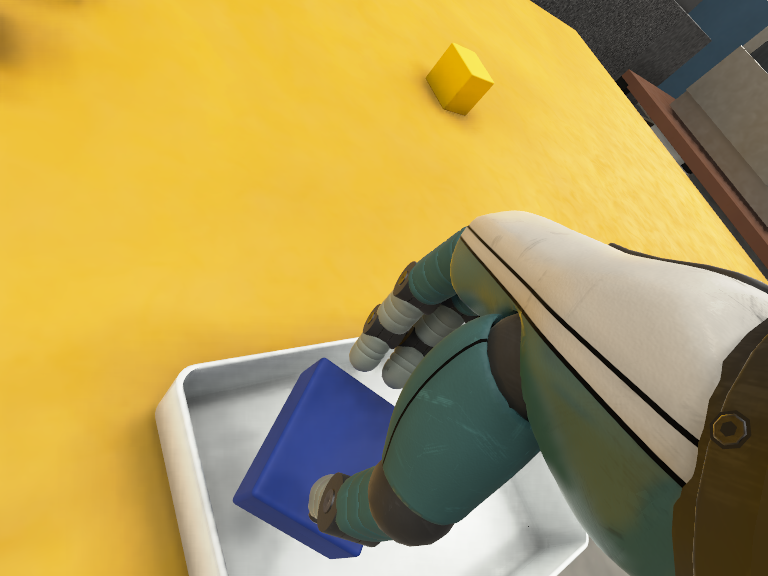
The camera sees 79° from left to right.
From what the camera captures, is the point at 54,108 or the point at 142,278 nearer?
the point at 142,278

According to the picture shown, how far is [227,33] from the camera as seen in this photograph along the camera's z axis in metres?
0.428

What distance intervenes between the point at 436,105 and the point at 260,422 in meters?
0.492

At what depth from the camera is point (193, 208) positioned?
306 millimetres

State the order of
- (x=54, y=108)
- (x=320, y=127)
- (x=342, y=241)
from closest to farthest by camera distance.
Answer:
(x=54, y=108)
(x=342, y=241)
(x=320, y=127)

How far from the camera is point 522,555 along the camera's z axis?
1.005ft

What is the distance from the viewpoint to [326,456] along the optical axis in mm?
188

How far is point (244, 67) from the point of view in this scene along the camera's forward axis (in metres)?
0.416

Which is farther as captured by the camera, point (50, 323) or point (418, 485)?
point (50, 323)

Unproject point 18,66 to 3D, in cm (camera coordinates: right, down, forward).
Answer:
(-22.5, -13.7, 28.6)

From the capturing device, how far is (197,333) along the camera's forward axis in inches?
10.35

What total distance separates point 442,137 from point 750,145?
3.610 meters

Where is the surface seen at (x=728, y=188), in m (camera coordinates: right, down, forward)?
(2.354, -0.680, 3.173)

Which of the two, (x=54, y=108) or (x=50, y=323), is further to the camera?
(x=54, y=108)

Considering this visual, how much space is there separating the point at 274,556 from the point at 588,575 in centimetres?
154.1

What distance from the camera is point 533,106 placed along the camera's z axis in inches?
33.40

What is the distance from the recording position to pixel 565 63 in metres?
1.199

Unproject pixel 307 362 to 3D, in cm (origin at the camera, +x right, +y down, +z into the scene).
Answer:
(-4.4, 4.2, 26.5)

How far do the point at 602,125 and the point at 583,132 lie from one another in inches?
6.68

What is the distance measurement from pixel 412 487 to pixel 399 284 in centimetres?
9.2

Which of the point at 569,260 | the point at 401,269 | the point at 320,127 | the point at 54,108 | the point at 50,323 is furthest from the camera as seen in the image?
the point at 320,127

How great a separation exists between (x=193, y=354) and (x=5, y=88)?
19.5 centimetres

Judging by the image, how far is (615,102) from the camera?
130.8cm
